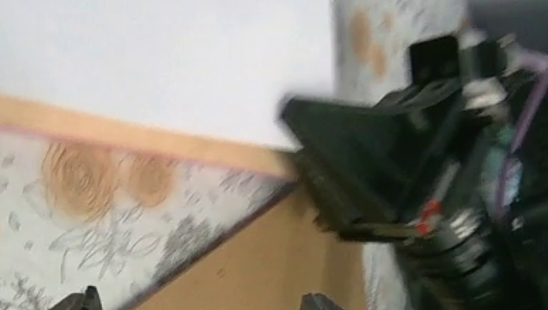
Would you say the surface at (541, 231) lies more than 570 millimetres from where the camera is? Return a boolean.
False
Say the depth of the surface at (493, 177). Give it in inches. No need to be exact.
14 inches, roughly.
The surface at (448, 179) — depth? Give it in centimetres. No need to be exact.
33 centimetres from the camera.
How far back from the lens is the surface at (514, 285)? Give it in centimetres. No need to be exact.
Looks like 38 centimetres.
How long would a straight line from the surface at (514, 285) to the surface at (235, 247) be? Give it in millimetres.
That's roughly 176 millimetres.
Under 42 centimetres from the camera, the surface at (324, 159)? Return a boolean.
True
